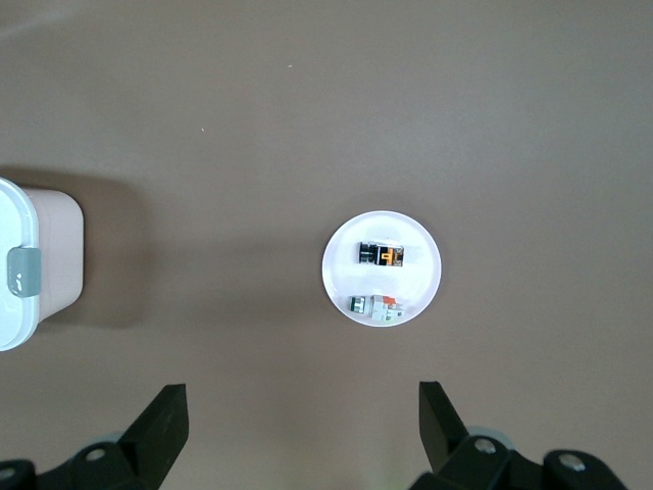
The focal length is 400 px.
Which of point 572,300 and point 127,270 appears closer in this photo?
point 572,300

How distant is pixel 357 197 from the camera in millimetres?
621

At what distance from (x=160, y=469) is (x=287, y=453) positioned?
643 mm

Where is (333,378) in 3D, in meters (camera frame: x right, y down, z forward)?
(0.007, 0.223, 0.668)

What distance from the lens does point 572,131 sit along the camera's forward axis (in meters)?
0.58

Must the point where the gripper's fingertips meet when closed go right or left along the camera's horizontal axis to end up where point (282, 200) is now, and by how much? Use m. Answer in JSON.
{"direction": "left", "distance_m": 0.064}

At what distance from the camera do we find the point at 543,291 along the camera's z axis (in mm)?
622

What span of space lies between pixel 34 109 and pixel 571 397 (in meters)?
1.00

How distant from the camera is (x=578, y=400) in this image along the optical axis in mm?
643

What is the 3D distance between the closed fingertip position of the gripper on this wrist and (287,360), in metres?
0.53

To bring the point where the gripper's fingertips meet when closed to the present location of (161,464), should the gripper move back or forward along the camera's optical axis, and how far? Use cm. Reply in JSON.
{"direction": "back", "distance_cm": 3.8}

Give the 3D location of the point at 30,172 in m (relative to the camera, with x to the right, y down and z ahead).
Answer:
(-0.499, -0.125, 0.653)

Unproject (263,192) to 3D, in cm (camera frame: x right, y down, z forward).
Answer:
(-10.4, -8.6, 63.0)

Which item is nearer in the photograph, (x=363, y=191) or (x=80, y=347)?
(x=363, y=191)

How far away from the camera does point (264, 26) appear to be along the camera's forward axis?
593 mm

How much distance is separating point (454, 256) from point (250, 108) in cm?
39.5

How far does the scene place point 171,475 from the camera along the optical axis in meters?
0.72

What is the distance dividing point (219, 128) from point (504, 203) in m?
0.46

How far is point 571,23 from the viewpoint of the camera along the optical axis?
563 millimetres

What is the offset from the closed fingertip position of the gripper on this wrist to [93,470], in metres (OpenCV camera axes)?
(-0.048, -0.004, -0.066)

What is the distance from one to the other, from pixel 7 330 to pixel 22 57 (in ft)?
1.41

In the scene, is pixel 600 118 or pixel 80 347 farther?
pixel 80 347

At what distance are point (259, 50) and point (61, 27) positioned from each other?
31.8cm

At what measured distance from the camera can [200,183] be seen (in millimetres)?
636

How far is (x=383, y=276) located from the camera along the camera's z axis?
63.2 centimetres
